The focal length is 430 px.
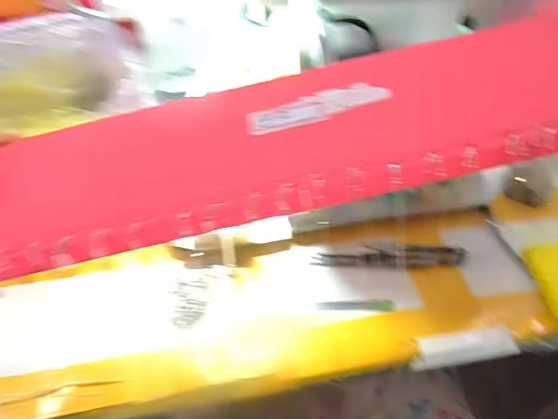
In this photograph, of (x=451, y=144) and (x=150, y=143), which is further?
(x=150, y=143)

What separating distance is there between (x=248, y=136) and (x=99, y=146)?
0.228ft

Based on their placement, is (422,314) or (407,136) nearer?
(407,136)

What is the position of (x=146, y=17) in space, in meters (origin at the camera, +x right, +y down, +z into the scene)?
(-0.130, -0.192, 0.459)

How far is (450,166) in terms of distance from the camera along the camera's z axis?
15.8 cm

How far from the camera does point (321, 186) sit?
16.4 centimetres

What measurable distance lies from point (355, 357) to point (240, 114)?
23.9 cm

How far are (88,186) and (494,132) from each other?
6.62 inches

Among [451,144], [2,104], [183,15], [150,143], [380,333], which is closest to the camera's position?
[451,144]

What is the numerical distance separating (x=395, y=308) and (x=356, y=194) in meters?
0.251

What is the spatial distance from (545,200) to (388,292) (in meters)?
0.223

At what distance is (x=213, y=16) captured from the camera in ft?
1.457

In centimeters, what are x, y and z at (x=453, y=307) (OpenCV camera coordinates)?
(15.9, 8.9, 37.7)

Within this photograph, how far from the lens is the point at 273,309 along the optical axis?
0.395 meters

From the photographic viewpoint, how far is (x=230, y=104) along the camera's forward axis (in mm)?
207

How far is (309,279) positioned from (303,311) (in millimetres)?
34

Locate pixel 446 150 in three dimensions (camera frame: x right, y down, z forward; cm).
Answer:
(6.5, -2.2, 16.1)

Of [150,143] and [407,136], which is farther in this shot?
[150,143]

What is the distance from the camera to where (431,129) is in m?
0.170

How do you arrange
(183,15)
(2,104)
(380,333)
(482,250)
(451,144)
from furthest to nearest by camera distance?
(2,104)
(183,15)
(482,250)
(380,333)
(451,144)

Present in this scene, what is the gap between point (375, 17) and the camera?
466mm

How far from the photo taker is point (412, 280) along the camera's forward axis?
401 mm

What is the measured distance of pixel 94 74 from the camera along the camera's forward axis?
57.0 centimetres
